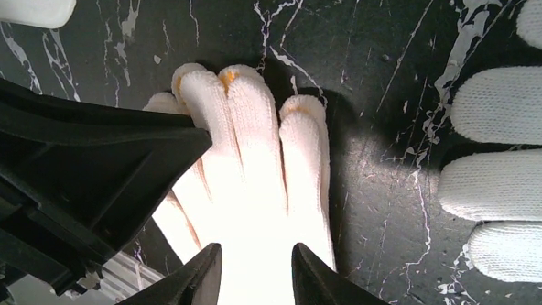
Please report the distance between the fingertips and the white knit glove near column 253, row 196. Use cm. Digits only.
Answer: 5.8
